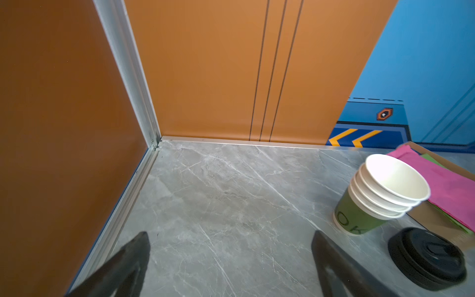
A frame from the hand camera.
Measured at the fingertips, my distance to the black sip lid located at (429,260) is 41 centimetres.
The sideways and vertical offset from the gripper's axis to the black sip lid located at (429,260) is 34 centimetres to the right and 21 centimetres down.
